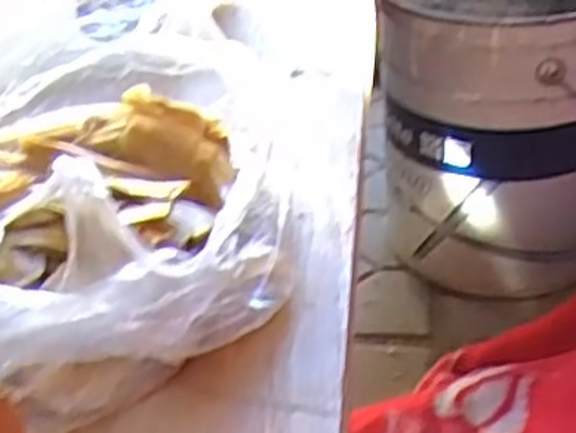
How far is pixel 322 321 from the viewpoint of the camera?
39.4cm

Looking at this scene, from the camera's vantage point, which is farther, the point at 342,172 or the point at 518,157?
the point at 518,157

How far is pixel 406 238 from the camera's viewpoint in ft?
3.685

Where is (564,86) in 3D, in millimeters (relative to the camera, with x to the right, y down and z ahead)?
(288, -136, 924)

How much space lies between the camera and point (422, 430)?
0.838 meters

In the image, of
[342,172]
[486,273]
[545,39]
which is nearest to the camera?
[342,172]

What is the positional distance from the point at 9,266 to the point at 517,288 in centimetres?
82.6

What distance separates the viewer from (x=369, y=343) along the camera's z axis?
1.053 m

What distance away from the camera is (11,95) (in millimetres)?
468

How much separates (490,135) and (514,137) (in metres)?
0.025

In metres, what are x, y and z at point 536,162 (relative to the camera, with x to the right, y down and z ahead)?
(0.275, -0.061, 0.990)

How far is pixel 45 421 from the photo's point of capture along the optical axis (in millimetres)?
345

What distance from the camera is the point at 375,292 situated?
44.00 inches

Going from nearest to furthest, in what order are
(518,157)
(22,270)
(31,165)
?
(22,270), (31,165), (518,157)

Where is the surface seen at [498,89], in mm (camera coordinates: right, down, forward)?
(220, -134, 927)

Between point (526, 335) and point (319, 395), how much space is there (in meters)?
0.625

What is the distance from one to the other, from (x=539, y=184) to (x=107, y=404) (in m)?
0.750

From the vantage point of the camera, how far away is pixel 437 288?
1.138 metres

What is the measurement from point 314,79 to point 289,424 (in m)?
0.314

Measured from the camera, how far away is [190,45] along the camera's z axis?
47.9 cm

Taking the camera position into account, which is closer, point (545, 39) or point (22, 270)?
point (22, 270)

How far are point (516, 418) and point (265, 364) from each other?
20.42 inches

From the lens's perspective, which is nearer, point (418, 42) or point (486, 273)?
point (418, 42)
